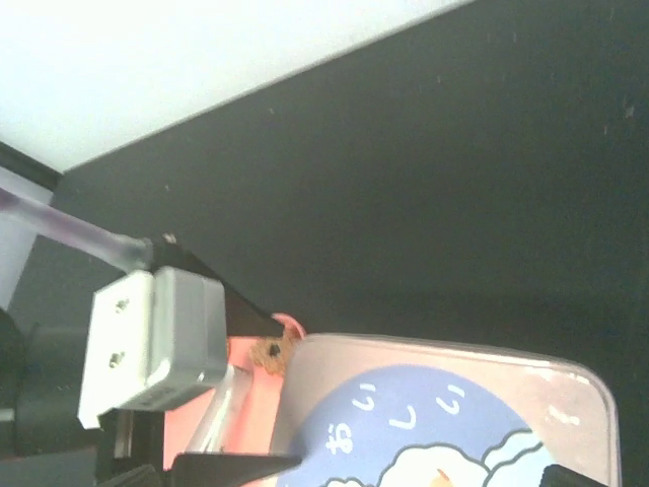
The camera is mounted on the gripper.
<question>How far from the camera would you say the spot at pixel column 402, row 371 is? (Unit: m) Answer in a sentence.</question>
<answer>From the viewpoint of this photo, the spot at pixel column 402, row 371 is 0.239 meters away.</answer>
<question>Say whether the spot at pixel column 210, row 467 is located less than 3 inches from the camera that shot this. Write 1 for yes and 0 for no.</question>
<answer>0</answer>
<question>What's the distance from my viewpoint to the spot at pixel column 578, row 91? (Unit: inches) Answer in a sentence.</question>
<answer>The spot at pixel column 578, row 91 sits 12.7 inches from the camera.</answer>
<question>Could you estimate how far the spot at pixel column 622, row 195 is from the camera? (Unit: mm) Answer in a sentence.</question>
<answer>Measured from the camera, the spot at pixel column 622, row 195 is 276 millimeters away.</answer>
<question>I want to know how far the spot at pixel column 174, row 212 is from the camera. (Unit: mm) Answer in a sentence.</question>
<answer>The spot at pixel column 174, row 212 sits 544 millimeters from the camera.</answer>
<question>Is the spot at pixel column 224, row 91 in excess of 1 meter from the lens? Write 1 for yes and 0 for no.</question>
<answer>0</answer>
